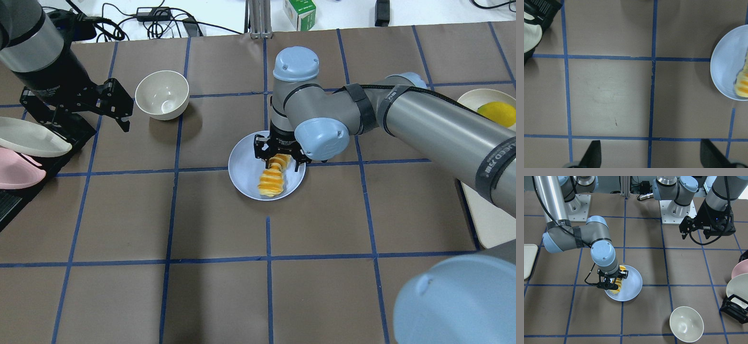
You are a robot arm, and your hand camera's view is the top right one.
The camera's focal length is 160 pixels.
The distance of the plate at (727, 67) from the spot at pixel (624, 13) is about 314 millimetres.
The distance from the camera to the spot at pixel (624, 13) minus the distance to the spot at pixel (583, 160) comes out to 309 millimetres.
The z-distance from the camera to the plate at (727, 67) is 448 millimetres.
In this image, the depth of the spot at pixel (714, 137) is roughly 491 millimetres.
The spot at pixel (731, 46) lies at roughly 437 millimetres from the camera.
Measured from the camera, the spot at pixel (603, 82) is 456 millimetres away.
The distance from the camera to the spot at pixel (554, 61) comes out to 445 millimetres.
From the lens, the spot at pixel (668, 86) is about 459 millimetres away.
